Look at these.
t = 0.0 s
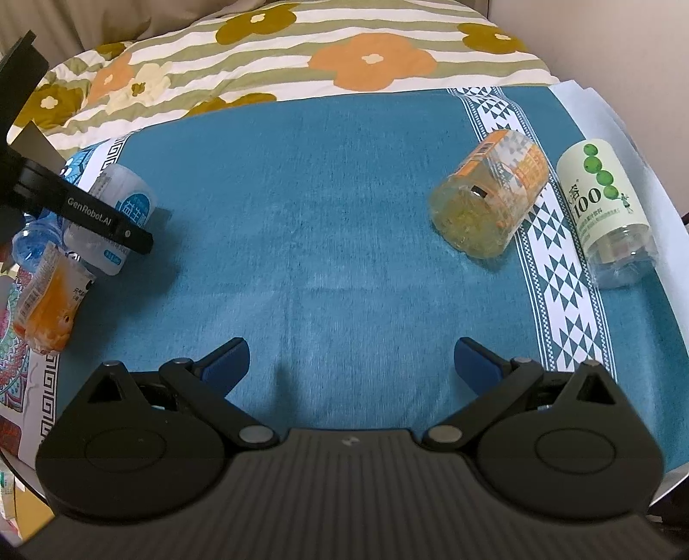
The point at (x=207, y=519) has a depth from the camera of 3 centimetres.
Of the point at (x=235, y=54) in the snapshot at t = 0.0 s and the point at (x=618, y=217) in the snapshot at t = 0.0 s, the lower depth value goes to the point at (x=618, y=217) in the snapshot at t = 0.0 s.
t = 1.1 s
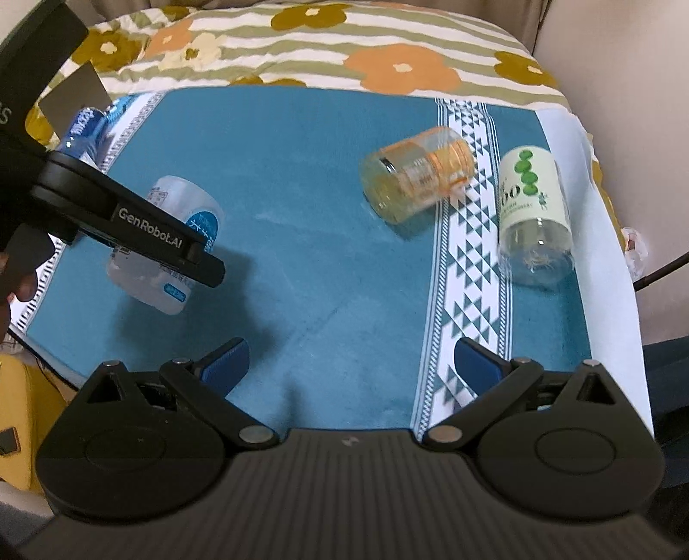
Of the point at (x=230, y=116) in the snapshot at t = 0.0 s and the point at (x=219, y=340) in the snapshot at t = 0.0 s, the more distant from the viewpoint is the point at (x=230, y=116) in the snapshot at t = 0.0 s.
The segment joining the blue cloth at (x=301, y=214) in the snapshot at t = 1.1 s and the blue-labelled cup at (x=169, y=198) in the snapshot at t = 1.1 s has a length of 12 centimetres.
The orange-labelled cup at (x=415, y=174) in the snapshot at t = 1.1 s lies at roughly 22 centimetres from the camera.
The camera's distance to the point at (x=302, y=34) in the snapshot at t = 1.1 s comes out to 77 centimetres.
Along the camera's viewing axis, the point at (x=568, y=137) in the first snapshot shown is 26 centimetres out.
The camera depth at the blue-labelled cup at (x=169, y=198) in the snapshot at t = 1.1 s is 17 centimetres.
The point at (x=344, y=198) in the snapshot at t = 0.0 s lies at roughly 24 centimetres from the camera.
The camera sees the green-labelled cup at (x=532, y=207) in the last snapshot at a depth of 21 centimetres.
